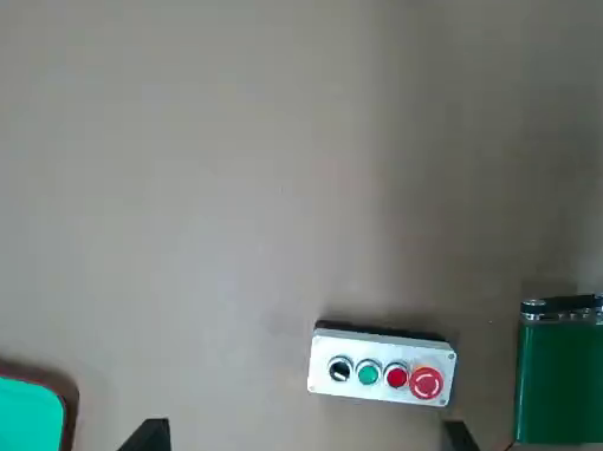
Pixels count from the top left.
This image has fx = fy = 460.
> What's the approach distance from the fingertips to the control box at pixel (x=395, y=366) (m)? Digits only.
0.366
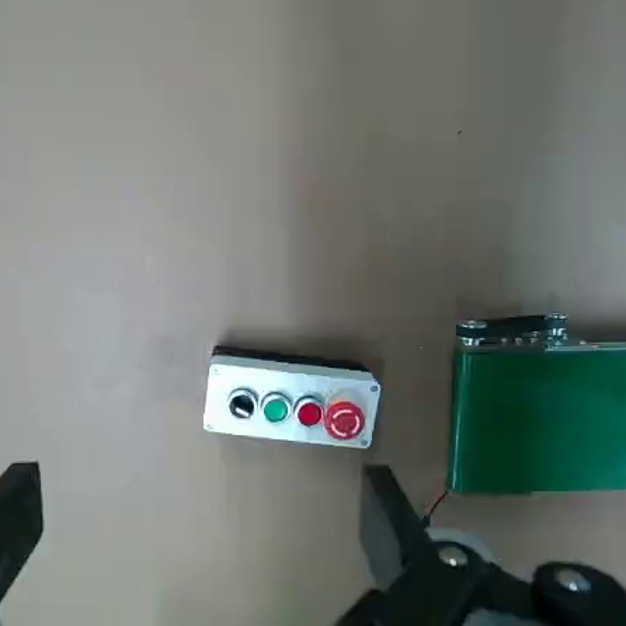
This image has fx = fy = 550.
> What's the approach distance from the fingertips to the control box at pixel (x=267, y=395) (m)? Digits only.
0.370
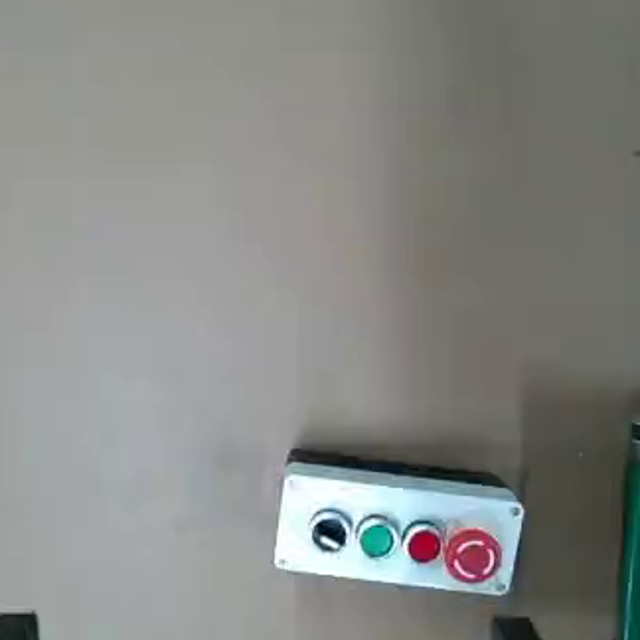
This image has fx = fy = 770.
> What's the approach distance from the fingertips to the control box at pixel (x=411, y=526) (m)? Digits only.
0.371
